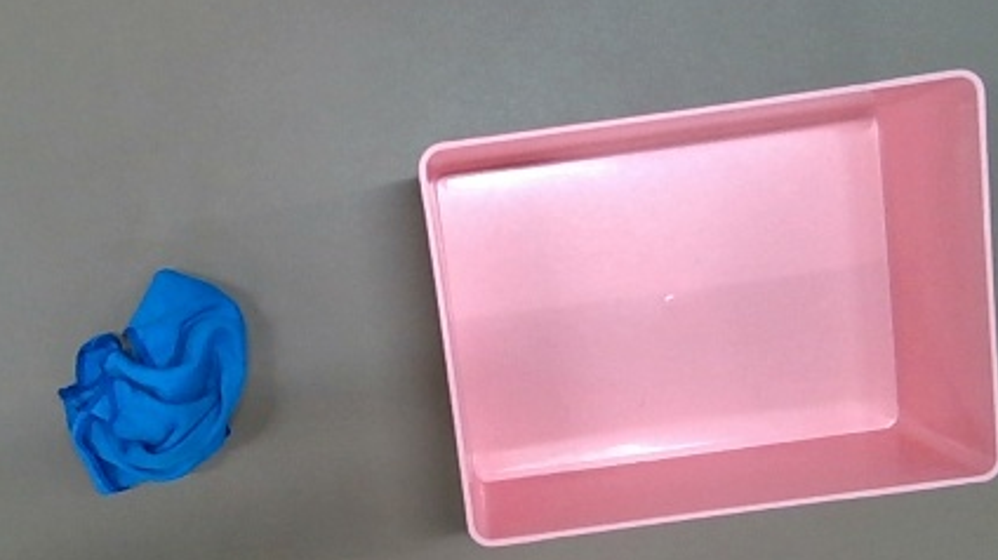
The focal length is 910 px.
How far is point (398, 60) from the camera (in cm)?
60.3
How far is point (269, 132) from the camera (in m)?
0.612
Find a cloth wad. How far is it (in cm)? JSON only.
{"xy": [163, 382], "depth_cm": 59.9}
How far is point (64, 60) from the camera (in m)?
0.609
